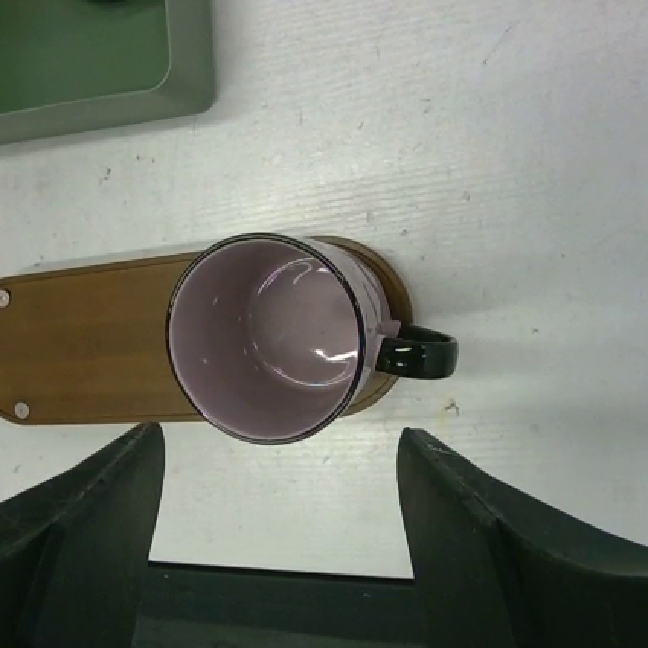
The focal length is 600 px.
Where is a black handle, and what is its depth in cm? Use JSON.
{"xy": [420, 354], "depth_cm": 24.1}
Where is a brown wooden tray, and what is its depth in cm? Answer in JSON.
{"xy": [70, 354], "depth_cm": 38.5}
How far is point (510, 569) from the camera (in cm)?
7.5
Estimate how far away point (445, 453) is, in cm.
12.2
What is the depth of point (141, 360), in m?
0.369
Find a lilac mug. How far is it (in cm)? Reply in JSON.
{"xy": [281, 328], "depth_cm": 33.4}
